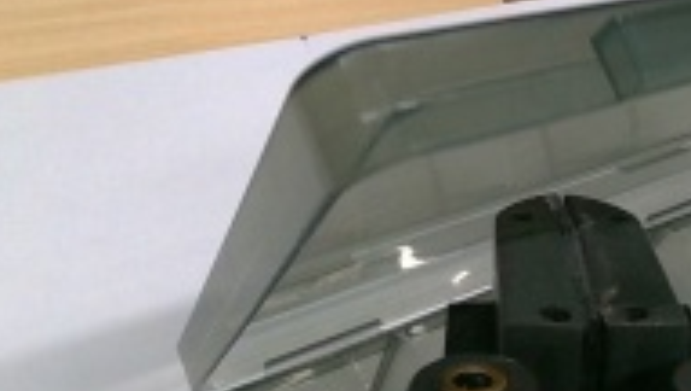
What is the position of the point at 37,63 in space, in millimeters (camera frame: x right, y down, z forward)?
(-113, -49, 332)

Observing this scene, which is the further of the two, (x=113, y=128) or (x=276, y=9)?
(x=276, y=9)

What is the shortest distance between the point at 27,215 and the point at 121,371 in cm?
6.1

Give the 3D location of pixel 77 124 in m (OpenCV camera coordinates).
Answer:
(-0.086, -0.022, 0.287)

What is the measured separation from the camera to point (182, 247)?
0.856ft

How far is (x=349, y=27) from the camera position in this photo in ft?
1.237

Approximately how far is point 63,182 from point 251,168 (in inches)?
2.27

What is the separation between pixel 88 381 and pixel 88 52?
156 millimetres

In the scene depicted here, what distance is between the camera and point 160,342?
23.8 cm

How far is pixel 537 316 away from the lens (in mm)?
83

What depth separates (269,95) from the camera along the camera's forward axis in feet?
1.014

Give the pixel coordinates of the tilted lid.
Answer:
(613, 103)

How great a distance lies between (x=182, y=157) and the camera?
284 millimetres

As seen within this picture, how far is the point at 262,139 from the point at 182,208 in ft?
0.134

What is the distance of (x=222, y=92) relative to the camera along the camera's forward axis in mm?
306

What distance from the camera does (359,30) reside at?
1.129 feet
